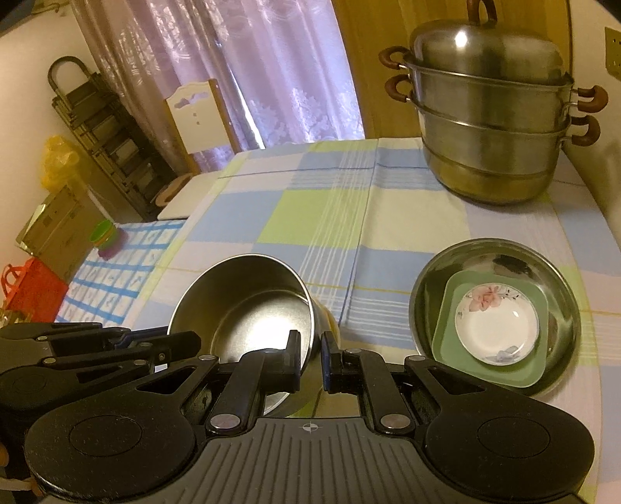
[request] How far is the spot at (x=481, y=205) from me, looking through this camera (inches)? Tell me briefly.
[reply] Looks like 16.2 in.
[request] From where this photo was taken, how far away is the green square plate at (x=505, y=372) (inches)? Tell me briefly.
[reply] About 9.7 in.
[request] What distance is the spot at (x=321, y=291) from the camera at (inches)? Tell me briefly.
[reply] Around 15.5 in.
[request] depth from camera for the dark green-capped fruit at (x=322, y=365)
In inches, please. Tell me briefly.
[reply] No dark green-capped fruit in view, so I can't say.
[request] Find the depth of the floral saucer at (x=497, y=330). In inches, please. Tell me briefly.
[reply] Roughly 10.9 in from the viewpoint.
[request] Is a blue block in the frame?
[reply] no
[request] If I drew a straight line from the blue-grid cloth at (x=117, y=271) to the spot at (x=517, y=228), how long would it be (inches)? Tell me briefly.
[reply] I get 54.4 in.
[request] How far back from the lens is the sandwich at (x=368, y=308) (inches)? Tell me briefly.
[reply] There isn't a sandwich in this view.
